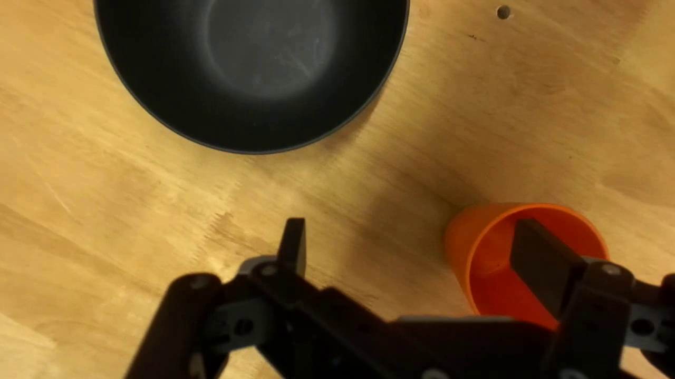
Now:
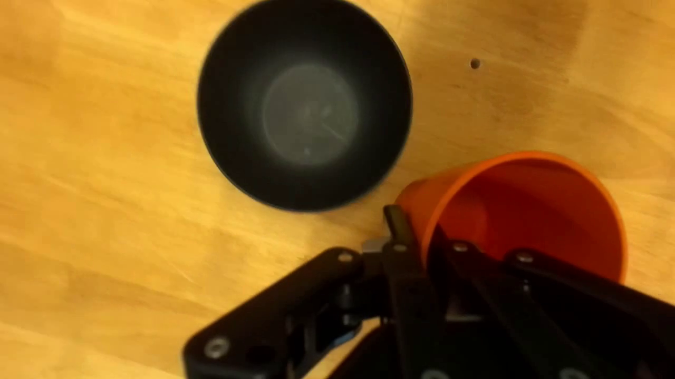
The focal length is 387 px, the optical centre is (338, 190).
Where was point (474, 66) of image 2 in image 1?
[502, 15]
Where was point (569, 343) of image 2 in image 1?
on the gripper
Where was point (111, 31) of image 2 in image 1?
out of view
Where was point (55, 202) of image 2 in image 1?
out of view
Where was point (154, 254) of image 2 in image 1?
[29, 169]
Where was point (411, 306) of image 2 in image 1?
on the gripper
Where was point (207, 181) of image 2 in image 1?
[117, 87]
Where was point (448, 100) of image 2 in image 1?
[457, 52]
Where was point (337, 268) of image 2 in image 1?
on the gripper
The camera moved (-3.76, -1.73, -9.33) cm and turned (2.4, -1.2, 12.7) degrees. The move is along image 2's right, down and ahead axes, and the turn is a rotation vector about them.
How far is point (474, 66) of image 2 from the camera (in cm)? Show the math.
Match in image 1: (502, 15)
Lens distortion: small
Corrected for the turn = (502, 15) rotated by (-2.4, 1.2, -12.7) degrees = (468, 1)
Shift in y = 1 - 66 = -65 px
Pixels from centre = 1 - 190 = -189 px
Depth = (focal length · move down - pixels from centre · move ahead) / shift = (387 · (-1.73) - (-189) · (-9.33)) / (-65) = (-669.51 - 1763.37) / (-65) = -2432.88 / (-65) = 37.4 cm
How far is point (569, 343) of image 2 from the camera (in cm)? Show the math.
Match in image 1: it moves with the camera, so can't triangulate
Estimated depth ≈ 7.7 cm
